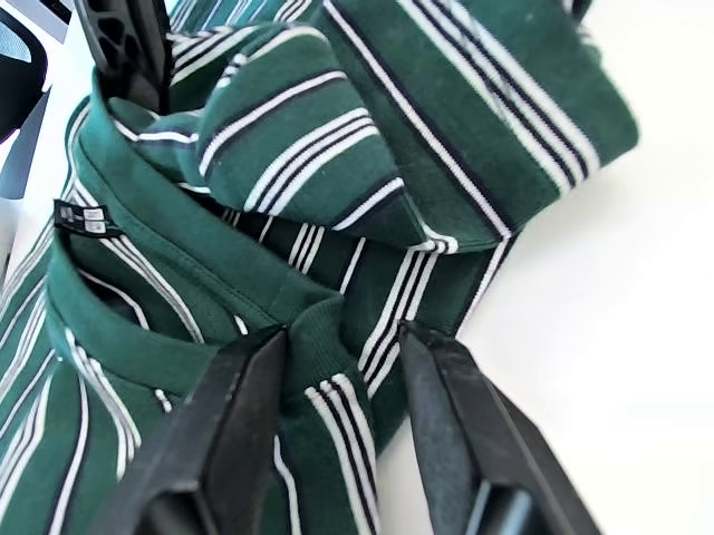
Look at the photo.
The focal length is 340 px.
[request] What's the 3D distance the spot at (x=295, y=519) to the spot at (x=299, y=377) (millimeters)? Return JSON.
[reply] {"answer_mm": 35}
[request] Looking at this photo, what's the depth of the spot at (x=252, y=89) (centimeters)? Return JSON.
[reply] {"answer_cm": 9.5}
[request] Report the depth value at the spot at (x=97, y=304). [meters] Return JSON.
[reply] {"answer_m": 0.109}
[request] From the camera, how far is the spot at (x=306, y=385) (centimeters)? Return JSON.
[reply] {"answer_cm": 9.0}
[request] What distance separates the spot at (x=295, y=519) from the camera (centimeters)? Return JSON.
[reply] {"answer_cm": 8.6}
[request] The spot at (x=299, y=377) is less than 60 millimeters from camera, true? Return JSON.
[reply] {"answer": false}
